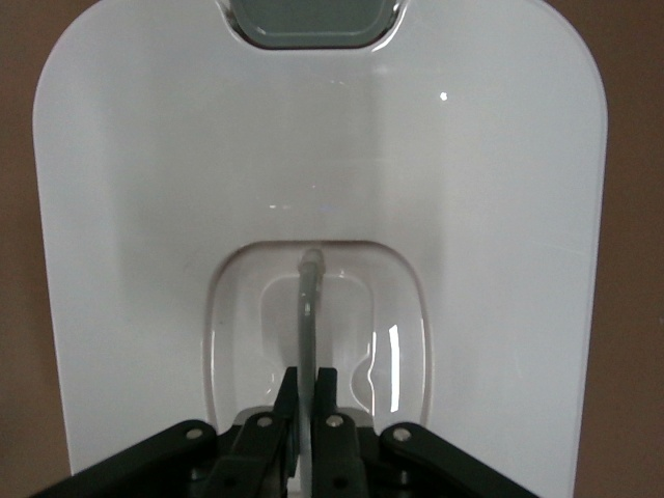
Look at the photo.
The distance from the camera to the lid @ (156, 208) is 19.2cm.
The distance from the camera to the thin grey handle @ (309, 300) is 17.9cm.
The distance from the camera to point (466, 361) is 20.0cm.
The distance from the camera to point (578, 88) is 17.0cm.
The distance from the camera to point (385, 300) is 19.8cm.
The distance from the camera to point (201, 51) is 17.8cm.
